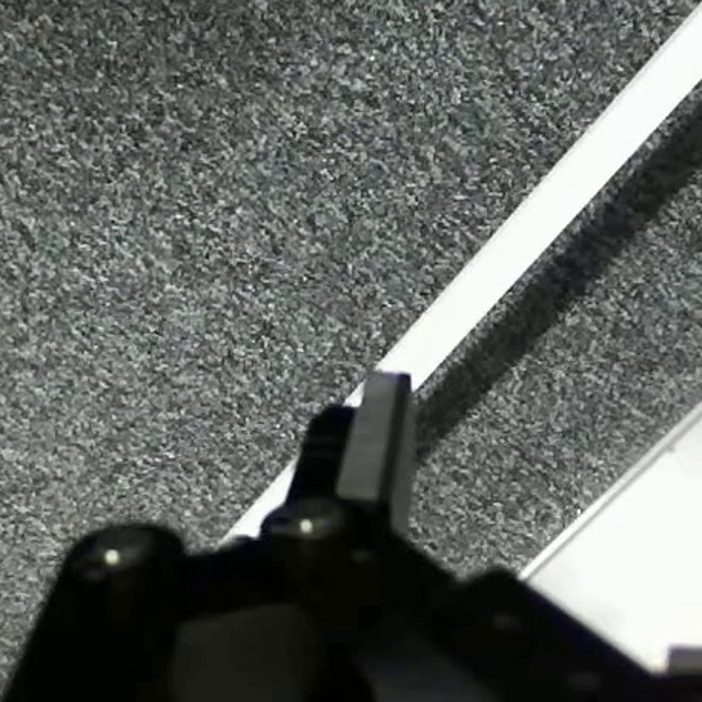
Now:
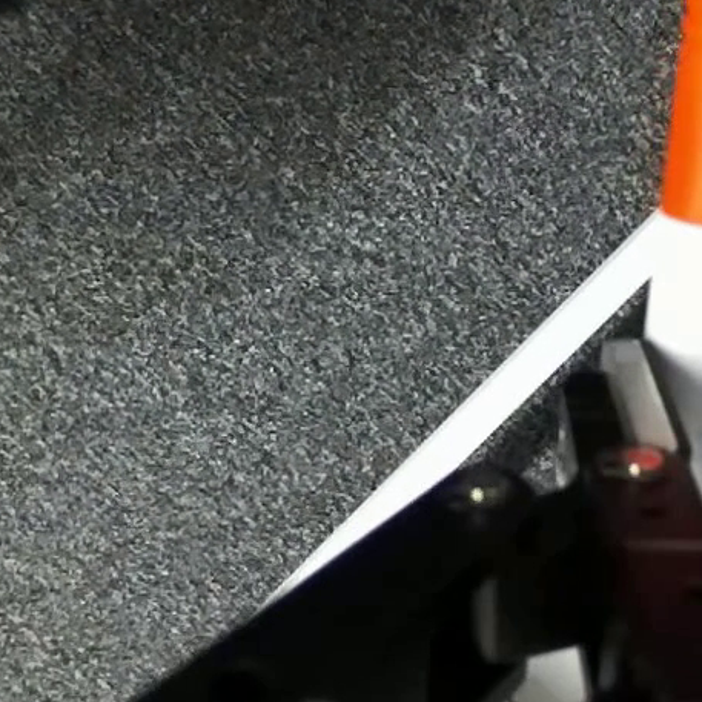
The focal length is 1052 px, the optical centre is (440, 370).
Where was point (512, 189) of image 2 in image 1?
[519, 7]
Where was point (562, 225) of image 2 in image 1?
[580, 46]
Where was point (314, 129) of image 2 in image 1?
out of view
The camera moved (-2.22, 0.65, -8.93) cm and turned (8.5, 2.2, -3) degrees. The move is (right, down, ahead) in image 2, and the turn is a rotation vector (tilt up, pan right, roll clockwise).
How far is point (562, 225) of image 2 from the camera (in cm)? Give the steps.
Same point in image 1: (580, 46)
Lens distortion: small
With the camera's turn undone = (580, 46) rotated by (-8.5, -2.2, 3) degrees = (547, 218)
Disparity in x = 547 - 562 = -15 px
Pixels from centre = 547 - 440 = 107 px
Depth = (focal length × move right - pixels from centre × move ahead) / disparity = (1052 × (-2.22) - 107 × (-8.93)) / (-15) = (-2335.44 - (-955.51)) / (-15) = -1379.93 / (-15) = 92.0 cm
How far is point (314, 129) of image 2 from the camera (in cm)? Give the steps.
Same point in image 1: out of view, so can't triangulate
Estimated depth ≈ 89.1 cm
